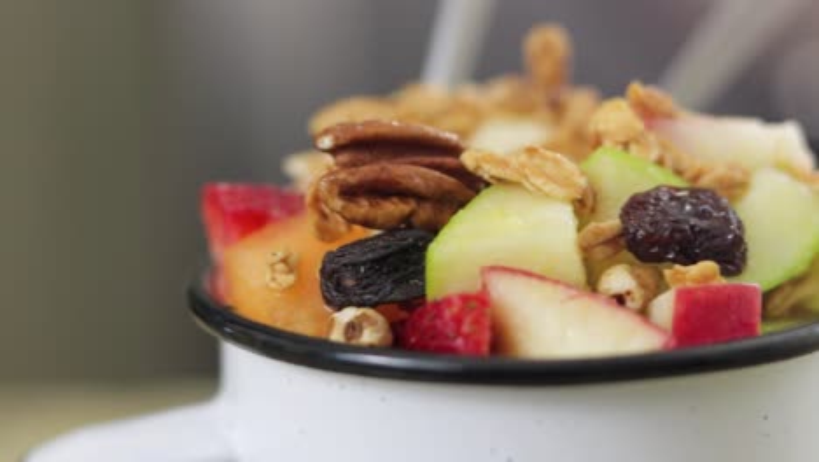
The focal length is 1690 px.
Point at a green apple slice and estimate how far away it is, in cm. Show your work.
Position in the image: (504, 240)
Endpoints: (427, 256), (576, 226)
Apparent size = sqrt((576 - 427)^2 + (256 - 226)^2) = 152 px
Real size: about 2.0 cm
Distance from the camera = focal length * real size / apparent size = 1690 * 2.0 / 152 = 22.2 cm
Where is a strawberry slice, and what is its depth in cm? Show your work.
Position in the image: (244, 210)
Endpoints: (205, 223), (300, 195)
Apparent size = sqrt((300 - 205)^2 + (223 - 195)^2) = 99 px
Real size: about 1.5 cm
Distance from the camera = focal length * real size / apparent size = 1690 * 1.5 / 99 = 25.6 cm
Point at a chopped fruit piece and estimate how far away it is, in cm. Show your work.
Position in the image: (562, 319)
Endpoints: (490, 301), (667, 345)
Apparent size = sqrt((667 - 490)^2 + (345 - 301)^2) = 182 px
Real size: about 2.2 cm
Distance from the camera = focal length * real size / apparent size = 1690 * 2.2 / 182 = 20.4 cm
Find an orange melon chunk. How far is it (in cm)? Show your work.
Position in the image: (287, 300)
Endpoints: (273, 326), (293, 217)
Apparent size = sqrt((293 - 273)^2 + (326 - 217)^2) = 111 px
Real size: about 1.5 cm
Distance from the camera = focal length * real size / apparent size = 1690 * 1.5 / 111 = 22.8 cm
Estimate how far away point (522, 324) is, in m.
0.209
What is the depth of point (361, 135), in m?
0.233
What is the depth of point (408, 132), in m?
0.237
